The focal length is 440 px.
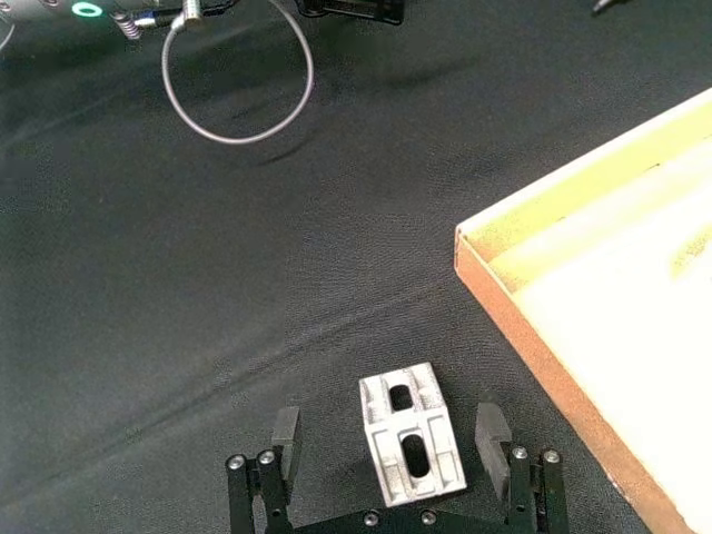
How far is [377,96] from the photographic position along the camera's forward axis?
306 millimetres

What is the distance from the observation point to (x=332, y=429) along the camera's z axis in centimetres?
20.4

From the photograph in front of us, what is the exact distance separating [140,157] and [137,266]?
3.65 inches

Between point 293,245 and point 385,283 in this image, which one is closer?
point 385,283

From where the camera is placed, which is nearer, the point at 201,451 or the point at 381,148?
the point at 201,451

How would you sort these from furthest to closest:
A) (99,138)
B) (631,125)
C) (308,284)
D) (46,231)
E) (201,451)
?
(99,138)
(46,231)
(631,125)
(308,284)
(201,451)

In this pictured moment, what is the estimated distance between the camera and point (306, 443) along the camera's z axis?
203 mm

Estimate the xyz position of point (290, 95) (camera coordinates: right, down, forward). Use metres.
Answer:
(-0.047, -0.126, 0.319)

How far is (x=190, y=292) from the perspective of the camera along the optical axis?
252 mm

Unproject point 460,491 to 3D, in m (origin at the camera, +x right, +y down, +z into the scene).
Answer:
(0.044, 0.095, 0.184)

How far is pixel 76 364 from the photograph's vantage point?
24.1 centimetres

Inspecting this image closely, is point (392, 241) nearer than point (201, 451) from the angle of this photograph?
No

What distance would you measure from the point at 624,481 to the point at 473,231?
115 millimetres

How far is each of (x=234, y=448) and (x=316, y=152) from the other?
0.184 m

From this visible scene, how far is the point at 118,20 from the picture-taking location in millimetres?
250

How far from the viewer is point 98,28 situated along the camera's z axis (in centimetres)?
39.8

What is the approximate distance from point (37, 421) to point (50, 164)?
7.61 inches

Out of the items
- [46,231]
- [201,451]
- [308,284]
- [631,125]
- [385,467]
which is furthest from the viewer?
[46,231]

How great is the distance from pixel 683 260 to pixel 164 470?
10.75 inches

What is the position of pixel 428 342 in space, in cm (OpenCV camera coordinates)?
(3.7, 3.7, 21.7)

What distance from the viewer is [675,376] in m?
0.191

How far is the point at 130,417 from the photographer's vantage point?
0.727 feet

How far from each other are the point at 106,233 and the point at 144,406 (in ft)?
0.405
